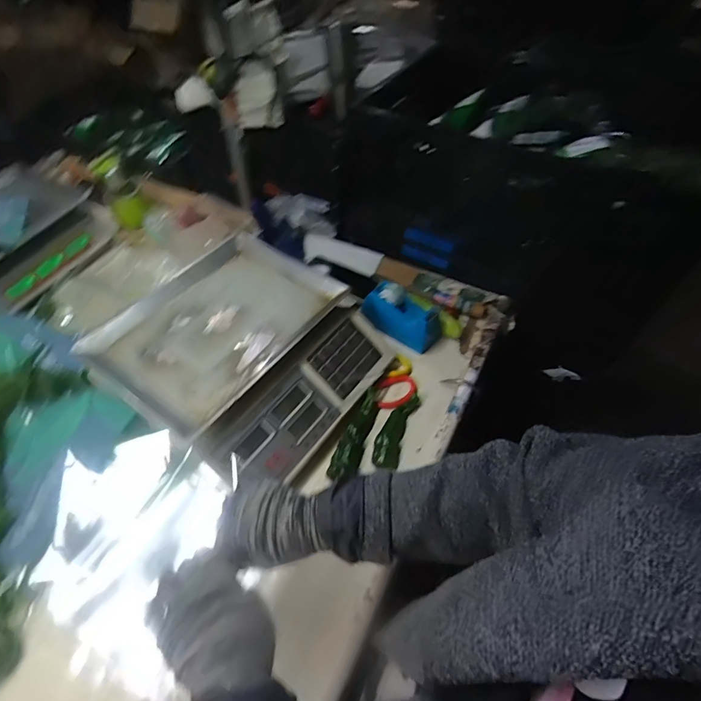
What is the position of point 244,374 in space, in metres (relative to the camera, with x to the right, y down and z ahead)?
(-0.149, 0.034, 0.595)

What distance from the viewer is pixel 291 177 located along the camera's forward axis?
893mm

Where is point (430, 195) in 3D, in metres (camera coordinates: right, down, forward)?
(0.153, -0.298, 0.852)

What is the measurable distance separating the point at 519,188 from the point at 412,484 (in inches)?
23.00

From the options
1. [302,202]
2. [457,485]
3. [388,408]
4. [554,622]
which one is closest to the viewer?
[554,622]

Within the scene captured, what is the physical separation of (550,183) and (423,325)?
1.010 ft

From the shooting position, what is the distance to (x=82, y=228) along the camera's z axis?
918 millimetres

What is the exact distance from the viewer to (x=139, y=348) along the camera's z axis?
63.1 centimetres

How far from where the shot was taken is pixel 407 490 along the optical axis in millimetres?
400

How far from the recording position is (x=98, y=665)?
0.470m

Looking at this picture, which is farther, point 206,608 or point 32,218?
point 32,218

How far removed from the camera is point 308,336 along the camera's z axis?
657 mm

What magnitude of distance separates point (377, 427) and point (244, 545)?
32.0cm

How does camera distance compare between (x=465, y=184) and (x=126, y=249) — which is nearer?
(x=465, y=184)

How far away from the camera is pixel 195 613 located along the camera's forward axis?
32.0 cm

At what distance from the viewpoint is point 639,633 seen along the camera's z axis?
0.164 metres

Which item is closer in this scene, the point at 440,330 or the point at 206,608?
the point at 206,608

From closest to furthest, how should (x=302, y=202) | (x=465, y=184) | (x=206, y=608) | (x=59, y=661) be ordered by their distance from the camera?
(x=206, y=608) < (x=59, y=661) < (x=465, y=184) < (x=302, y=202)

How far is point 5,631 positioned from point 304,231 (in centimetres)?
78.0

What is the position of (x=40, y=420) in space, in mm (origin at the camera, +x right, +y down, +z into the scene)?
(-436, 99, 583)

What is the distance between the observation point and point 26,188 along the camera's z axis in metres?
0.858

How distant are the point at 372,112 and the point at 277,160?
0.676 feet

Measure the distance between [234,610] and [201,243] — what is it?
2.416 ft
